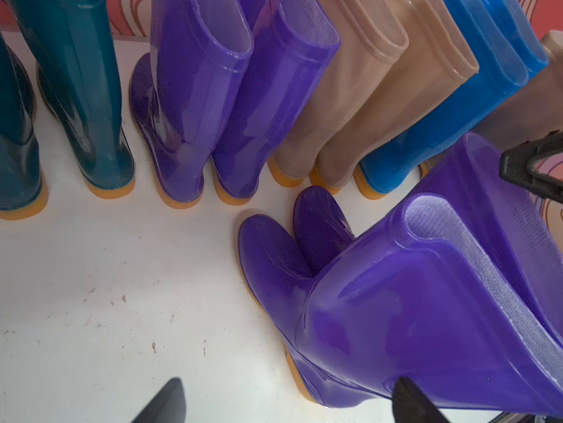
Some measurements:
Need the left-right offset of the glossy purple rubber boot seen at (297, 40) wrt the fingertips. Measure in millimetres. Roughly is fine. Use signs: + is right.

7

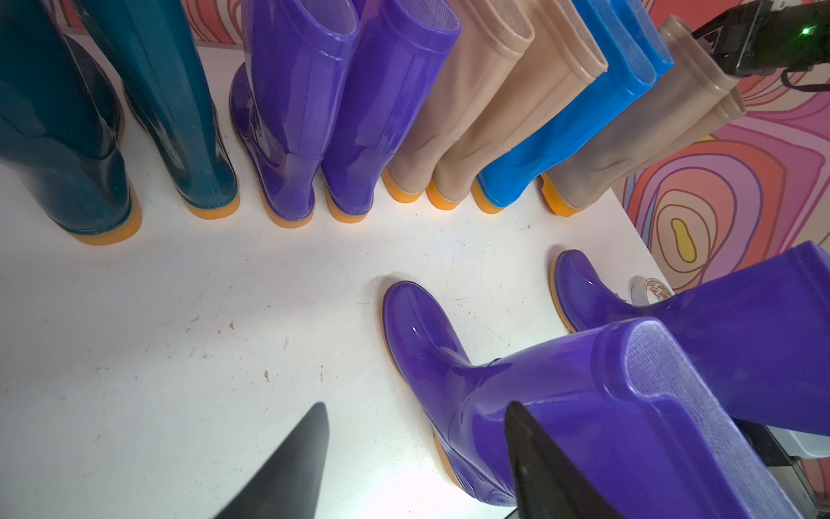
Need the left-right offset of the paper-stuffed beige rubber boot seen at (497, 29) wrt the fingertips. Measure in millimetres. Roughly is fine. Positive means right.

65

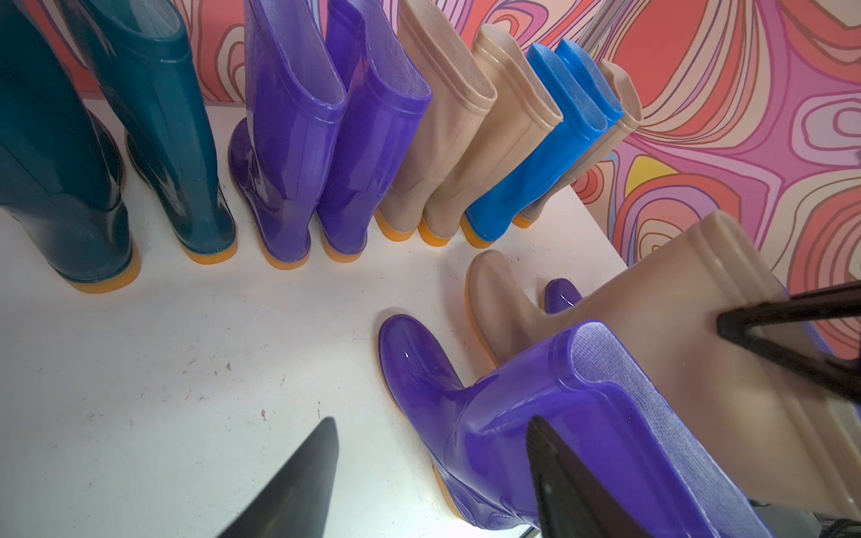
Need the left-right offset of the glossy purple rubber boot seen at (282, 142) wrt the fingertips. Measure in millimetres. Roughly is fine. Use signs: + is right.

-114

